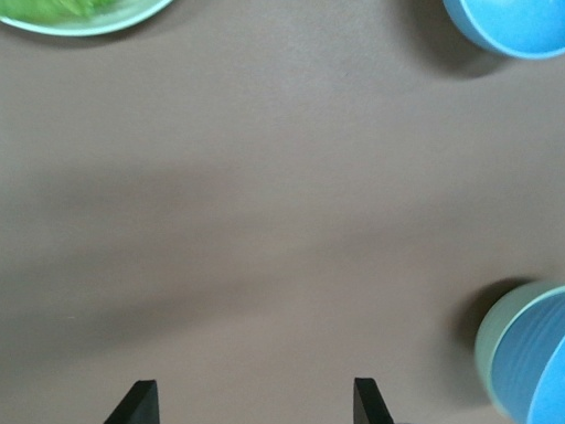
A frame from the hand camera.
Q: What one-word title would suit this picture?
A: Tableware
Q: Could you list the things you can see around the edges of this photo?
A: Dishes, leafy-looking green stuff, gripper fingers
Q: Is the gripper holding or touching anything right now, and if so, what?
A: Nothing, it's empty
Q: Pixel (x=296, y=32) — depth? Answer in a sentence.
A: Looking through the camera, pixel (x=296, y=32) is about 31 cm away.
